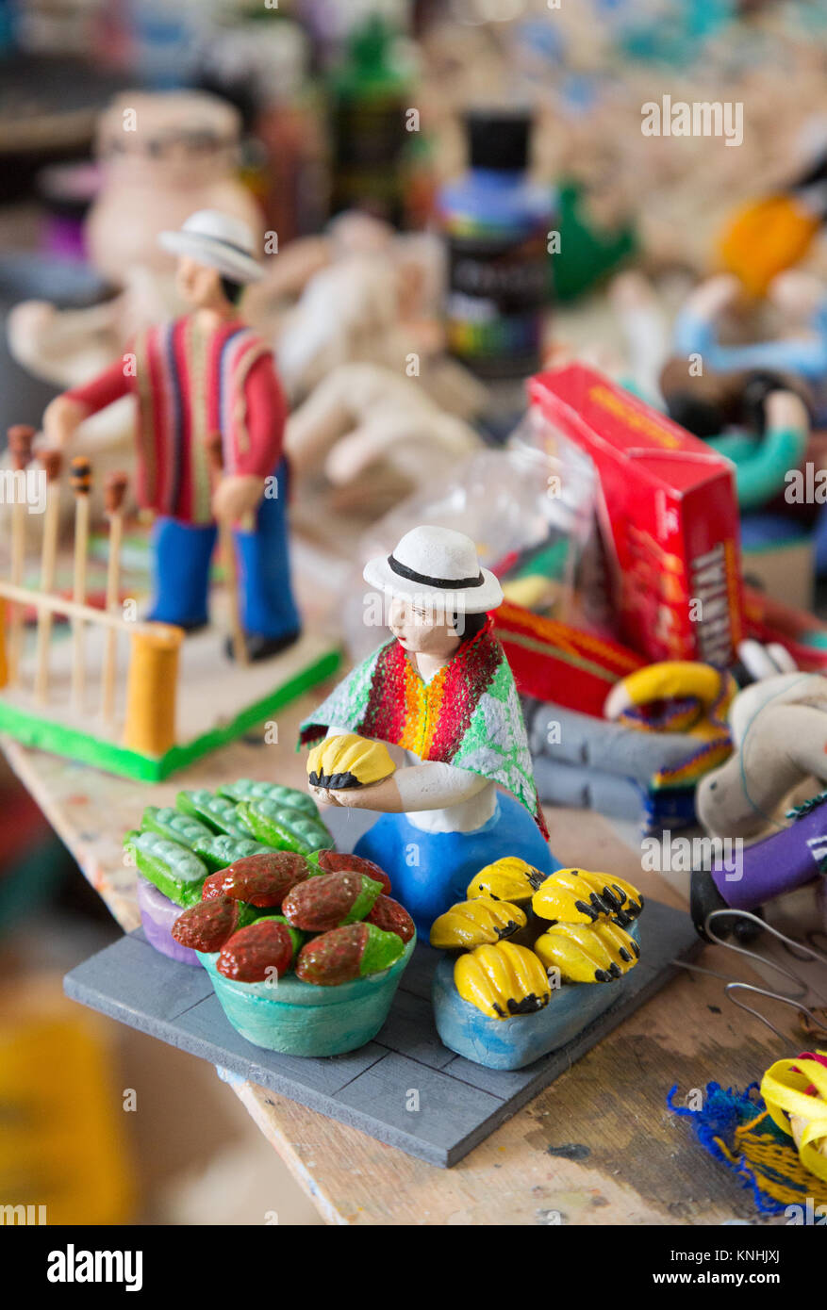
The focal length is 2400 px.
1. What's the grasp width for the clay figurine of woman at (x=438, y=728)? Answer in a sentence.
I'd estimate 5.1 cm.
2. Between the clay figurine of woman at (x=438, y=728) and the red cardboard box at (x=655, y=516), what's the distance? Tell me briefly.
roughly 11.9 cm
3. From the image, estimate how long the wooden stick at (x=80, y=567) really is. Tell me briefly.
Roughly 7.0 cm at its longest.
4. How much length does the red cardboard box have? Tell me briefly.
About 9.1 cm, I think.
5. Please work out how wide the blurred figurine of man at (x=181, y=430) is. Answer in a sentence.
I'd say 6.4 cm.
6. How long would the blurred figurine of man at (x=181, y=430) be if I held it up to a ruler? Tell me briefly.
Looks like 12.5 cm.
